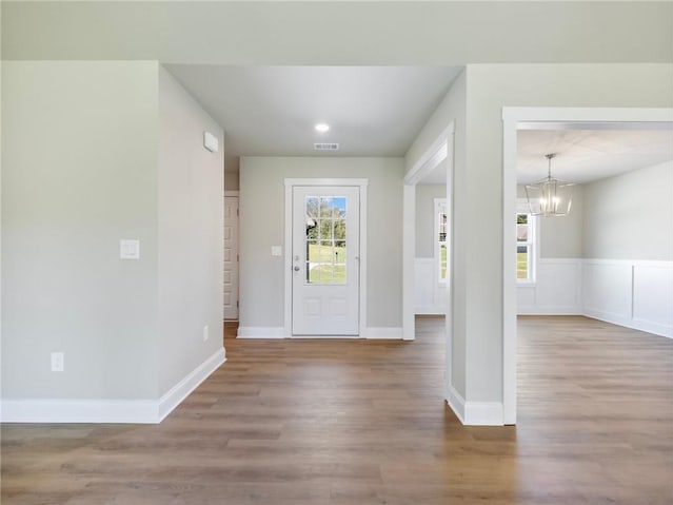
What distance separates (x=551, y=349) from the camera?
430cm

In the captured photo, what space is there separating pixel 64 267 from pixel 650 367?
530cm

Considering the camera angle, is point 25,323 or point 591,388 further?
point 591,388

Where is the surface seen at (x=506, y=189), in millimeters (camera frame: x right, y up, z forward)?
(1136, 423, 2377)

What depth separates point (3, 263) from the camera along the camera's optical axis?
2387mm

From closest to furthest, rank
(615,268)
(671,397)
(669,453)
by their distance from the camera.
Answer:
(669,453), (671,397), (615,268)

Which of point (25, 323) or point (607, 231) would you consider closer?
point (25, 323)

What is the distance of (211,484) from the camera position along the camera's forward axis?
176 centimetres

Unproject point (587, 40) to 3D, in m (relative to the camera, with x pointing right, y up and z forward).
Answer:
(1.58, 1.34, 2.24)

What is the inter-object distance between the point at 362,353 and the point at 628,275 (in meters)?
4.69

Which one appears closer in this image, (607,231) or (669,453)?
(669,453)

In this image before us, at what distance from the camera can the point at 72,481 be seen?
5.87 feet

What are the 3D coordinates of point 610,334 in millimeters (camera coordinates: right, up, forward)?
(3926, -1177, 5083)

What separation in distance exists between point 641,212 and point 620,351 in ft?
8.25

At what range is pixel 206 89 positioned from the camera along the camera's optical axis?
9.22ft

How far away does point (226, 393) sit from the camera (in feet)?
9.46

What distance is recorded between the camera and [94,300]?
2.40 meters

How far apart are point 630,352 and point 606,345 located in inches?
13.3

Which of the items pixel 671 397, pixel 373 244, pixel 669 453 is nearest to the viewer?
pixel 669 453

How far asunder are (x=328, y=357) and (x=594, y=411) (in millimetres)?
2369

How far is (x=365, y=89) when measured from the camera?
110 inches

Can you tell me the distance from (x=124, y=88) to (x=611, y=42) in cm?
318

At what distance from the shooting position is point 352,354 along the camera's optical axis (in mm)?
4019
